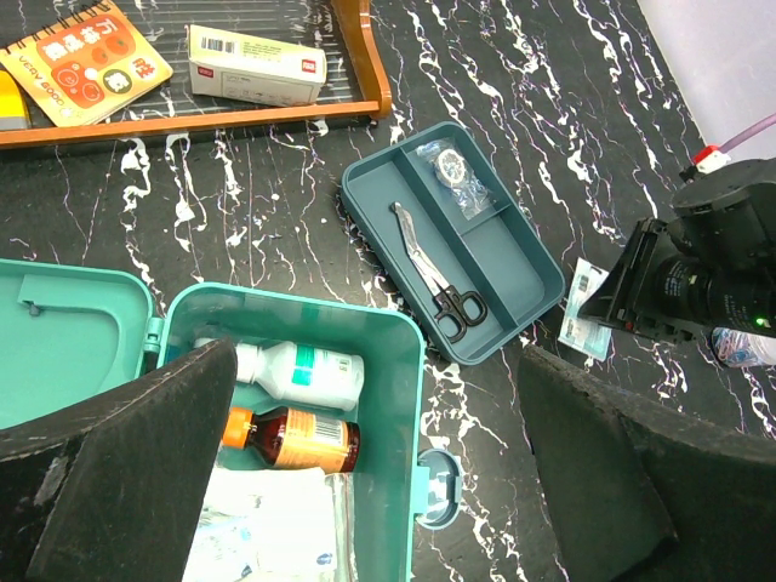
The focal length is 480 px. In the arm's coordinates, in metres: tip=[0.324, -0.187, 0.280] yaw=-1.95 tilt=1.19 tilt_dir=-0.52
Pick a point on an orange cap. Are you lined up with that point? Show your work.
Orange cap: pixel (238, 424)
Spot straight below the gripper: (273, 403)
Offset right in the picture ~ -0.027 m
Offset up in the picture ~ -0.017 m
Picture right, in the arm's axes = (cos(yaw), sin(yaw)) = (cos(-1.95), sin(-1.95)) = (-0.370, -0.929)
Picture up, in the arm's axes = (-sin(yaw), cos(yaw)) = (0.929, -0.370)
Move = offset right * picture right + offset up * picture up = -0.027 * (-0.370, -0.929) + (-0.017) * (0.929, -0.370) = (-0.006, 0.031) m
New position = tip + move = (0.324, -0.187) + (-0.006, 0.031) = (0.318, -0.156) m
Distance to move = sqrt((-0.006)**2 + 0.031**2) = 0.032 m
Lined up (within 0.02 m)? 0.032 >= 0.02, so no
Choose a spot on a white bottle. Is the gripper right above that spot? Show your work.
White bottle: pixel (306, 375)
Spot straight below the gripper: (273, 403)
Offset right in the picture ~ 0.019 m
Offset up in the picture ~ 0.019 m
Picture right, in the arm's axes = (cos(yaw), sin(yaw)) = (cos(-1.95), sin(-1.95)) = (-0.370, -0.929)
Picture up, in the arm's axes = (-sin(yaw), cos(yaw)) = (0.929, -0.370)
Move = offset right * picture right + offset up * picture up = 0.019 * (-0.370, -0.929) + 0.019 * (0.929, -0.370) = (0.011, -0.025) m
New position = tip + move = (0.324, -0.187) + (0.011, -0.025) = (0.335, -0.212) m
Distance to move = sqrt(0.011**2 + (-0.025)**2) = 0.027 m
Lined up (within 0.02 m)? 0.027 >= 0.02, so no
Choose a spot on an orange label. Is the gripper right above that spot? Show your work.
Orange label: pixel (317, 439)
Spot straight below the gripper: (273, 403)
Offset right in the picture ~ 0.030 m
Offset up in the picture ~ -0.027 m
Picture right, in the arm's axes = (cos(yaw), sin(yaw)) = (cos(-1.95), sin(-1.95)) = (-0.370, -0.929)
Picture up, in the arm's axes = (-sin(yaw), cos(yaw)) = (0.929, -0.370)
Move = offset right * picture right + offset up * picture up = 0.030 * (-0.370, -0.929) + (-0.027) * (0.929, -0.370) = (-0.036, -0.018) m
New position = tip + move = (0.324, -0.187) + (-0.036, -0.018) = (0.288, -0.205) m
Distance to move = sqrt((-0.036)**2 + (-0.018)**2) = 0.040 m
Lined up (within 0.02 m)? 0.040 >= 0.02, so no
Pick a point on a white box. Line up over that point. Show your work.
White box: pixel (233, 66)
Spot straight below the gripper: (273, 403)
Offset right in the picture ~ -0.057 m
Offset up in the picture ~ 0.268 m
Picture right, in the arm's axes = (cos(yaw), sin(yaw)) = (cos(-1.95), sin(-1.95)) = (-0.370, -0.929)
Picture up, in the arm's axes = (-sin(yaw), cos(yaw)) = (0.929, -0.370)
Move = offset right * picture right + offset up * picture up = -0.057 * (-0.370, -0.929) + 0.268 * (0.929, -0.370) = (0.270, -0.046) m
New position = tip + move = (0.324, -0.187) + (0.270, -0.046) = (0.594, -0.233) m
Distance to move = sqrt(0.270**2 + (-0.046)**2) = 0.274 m
Already lined up (within 0.02 m)? 0.274 >= 0.02, so no
